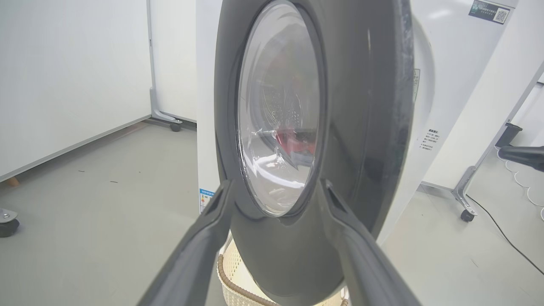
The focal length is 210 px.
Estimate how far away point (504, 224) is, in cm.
103.3
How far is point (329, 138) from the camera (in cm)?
13.4
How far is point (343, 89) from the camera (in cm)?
11.8
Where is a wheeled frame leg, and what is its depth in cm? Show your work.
Position in the image: (460, 191)
Opposite edges: (463, 174), (465, 220)
Apparent span = sqrt((465 - 463)^2 + (220 - 174)^2) = 46 px
Real span ≈ 24.1 cm
Depth = focal length * real span / apparent span = 210 * 24.1 / 46 = 110.0 cm
